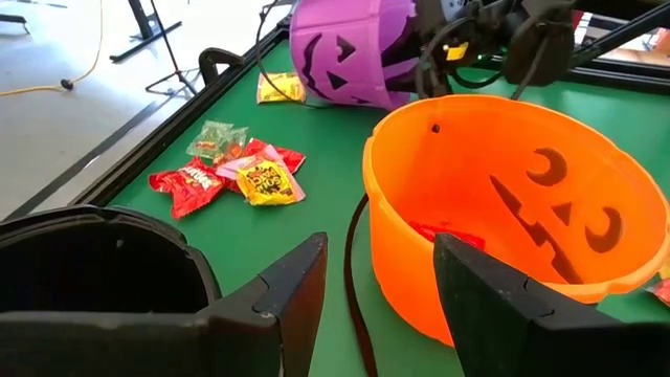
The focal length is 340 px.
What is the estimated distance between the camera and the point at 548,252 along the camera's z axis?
0.934 feet

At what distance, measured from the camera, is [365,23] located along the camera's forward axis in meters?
0.363

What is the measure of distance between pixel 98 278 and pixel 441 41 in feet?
1.224

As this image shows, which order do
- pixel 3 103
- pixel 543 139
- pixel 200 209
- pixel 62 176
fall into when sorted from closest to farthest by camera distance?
pixel 543 139, pixel 200 209, pixel 62 176, pixel 3 103

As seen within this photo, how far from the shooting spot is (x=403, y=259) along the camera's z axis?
0.647 feet

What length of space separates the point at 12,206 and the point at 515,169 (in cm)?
201.1

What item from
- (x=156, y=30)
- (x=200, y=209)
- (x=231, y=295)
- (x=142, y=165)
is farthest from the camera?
(x=156, y=30)

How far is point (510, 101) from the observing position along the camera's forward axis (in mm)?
267

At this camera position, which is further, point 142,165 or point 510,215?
point 142,165

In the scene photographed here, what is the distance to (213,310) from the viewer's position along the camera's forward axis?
60 millimetres

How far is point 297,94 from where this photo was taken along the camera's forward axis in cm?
51.3

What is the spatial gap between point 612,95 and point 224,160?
593 millimetres

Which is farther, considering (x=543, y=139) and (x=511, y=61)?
(x=511, y=61)

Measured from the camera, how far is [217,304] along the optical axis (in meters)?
0.063

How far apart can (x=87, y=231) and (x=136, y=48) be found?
2956mm

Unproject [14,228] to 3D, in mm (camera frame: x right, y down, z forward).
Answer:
(-182, 21, 188)

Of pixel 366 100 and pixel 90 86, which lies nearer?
pixel 366 100

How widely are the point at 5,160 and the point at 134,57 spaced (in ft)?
3.778

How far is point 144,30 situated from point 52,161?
4.857ft

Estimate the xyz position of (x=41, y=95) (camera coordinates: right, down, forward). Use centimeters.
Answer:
(-186.9, -60.3, 211.3)

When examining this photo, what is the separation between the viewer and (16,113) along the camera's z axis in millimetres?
1980

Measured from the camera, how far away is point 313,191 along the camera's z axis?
38.6cm

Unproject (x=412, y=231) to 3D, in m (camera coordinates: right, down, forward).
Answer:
(0.039, 0.021, 0.177)
